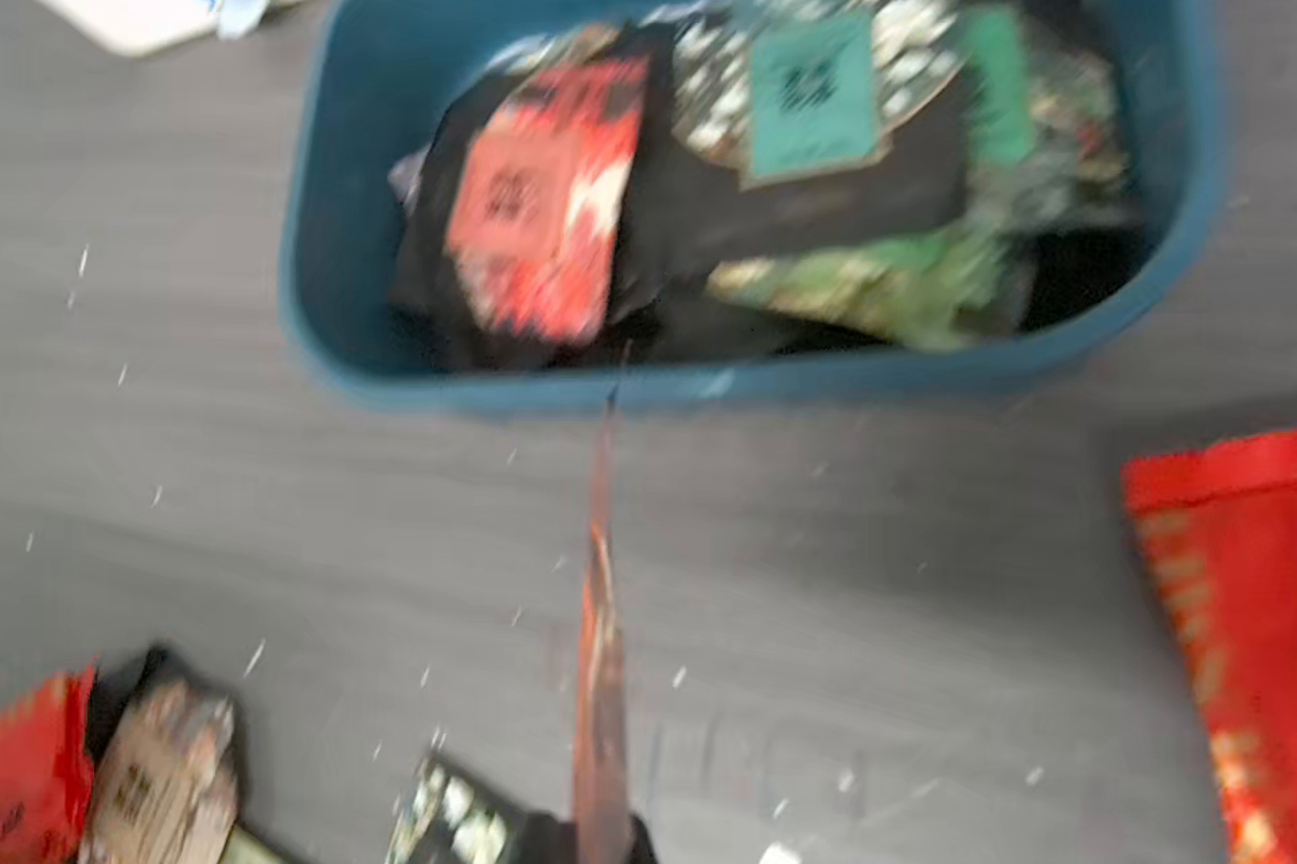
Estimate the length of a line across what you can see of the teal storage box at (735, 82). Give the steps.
True size ≈ 24.5 cm
Opposite edges: (305, 116), (1213, 45)
Apparent size = sqrt((1213 - 305)^2 + (116 - 45)^2) = 911 px
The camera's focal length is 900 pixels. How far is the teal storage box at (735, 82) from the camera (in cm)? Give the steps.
Depth = focal length * true size / apparent size = 900 * 24.5 / 911 = 24.2 cm
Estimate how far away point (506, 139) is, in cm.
28.2
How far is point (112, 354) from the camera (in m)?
0.390
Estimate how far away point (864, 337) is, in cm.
23.7
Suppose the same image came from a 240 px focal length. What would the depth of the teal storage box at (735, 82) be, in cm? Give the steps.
Depth = focal length * true size / apparent size = 240 * 24.5 / 911 = 6.5 cm
